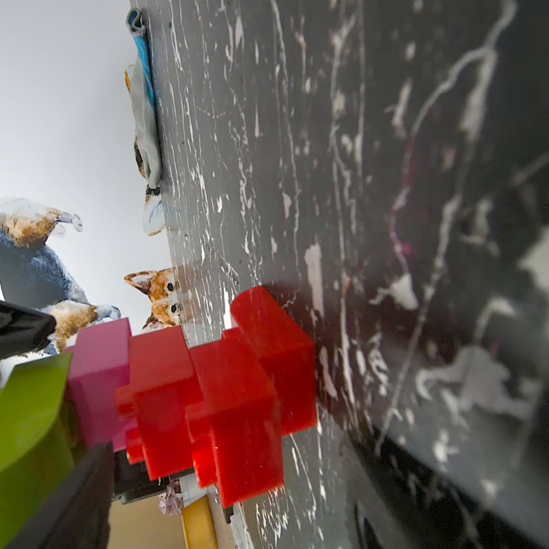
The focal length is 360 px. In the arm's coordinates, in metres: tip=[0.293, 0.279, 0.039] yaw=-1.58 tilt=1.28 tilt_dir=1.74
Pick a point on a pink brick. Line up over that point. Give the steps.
Pink brick: pixel (99, 375)
Where the gripper would land: (263, 452)
Gap right in the image ~ -0.034 m
Gap up in the image ~ 0.004 m
Image right, in the arm's axes = (cos(yaw), sin(yaw)) = (cos(-1.58), sin(-1.58)) = (-0.009, -1.000)
Image up, in the arm's axes = (-sin(yaw), cos(yaw)) = (1.000, -0.009)
Move = gap right * image right + gap up * image up = -0.034 * (-0.009, -1.000) + 0.004 * (1.000, -0.009) = (0.004, 0.034) m
Goal = tip + move = (0.293, 0.279) + (0.004, 0.034) = (0.297, 0.313) m
Distance to move = sqrt(0.004**2 + 0.034**2) = 0.034 m
Lined up already (within 0.02 m)? 0.034 >= 0.02, so no
